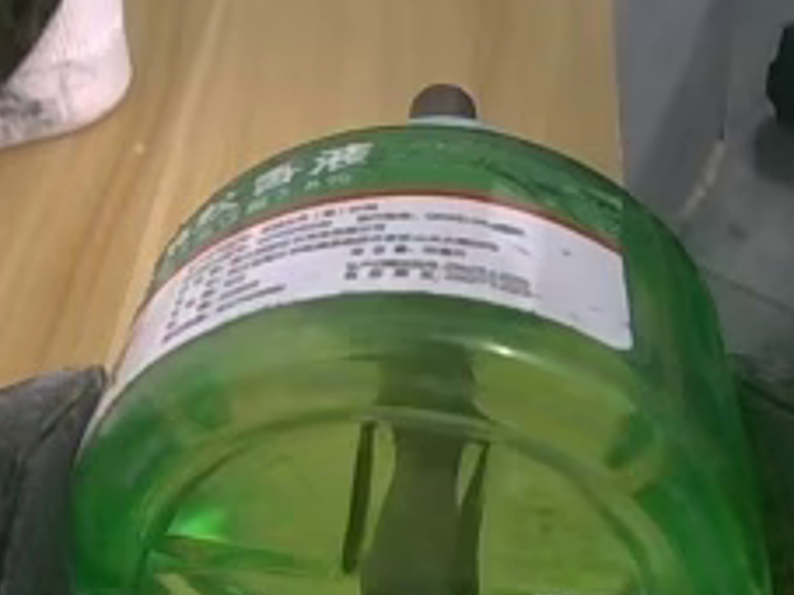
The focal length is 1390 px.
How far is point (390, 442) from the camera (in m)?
0.082
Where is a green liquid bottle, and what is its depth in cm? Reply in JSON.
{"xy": [421, 572], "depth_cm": 8.6}
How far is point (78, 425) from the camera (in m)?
0.090
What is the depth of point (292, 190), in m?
0.097
